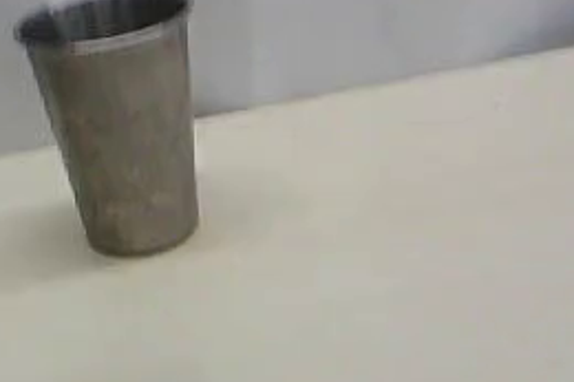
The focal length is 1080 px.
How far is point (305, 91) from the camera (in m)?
0.692
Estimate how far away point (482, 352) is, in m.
0.440
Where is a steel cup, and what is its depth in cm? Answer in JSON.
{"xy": [115, 118], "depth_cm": 50.0}
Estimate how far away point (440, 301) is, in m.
0.475
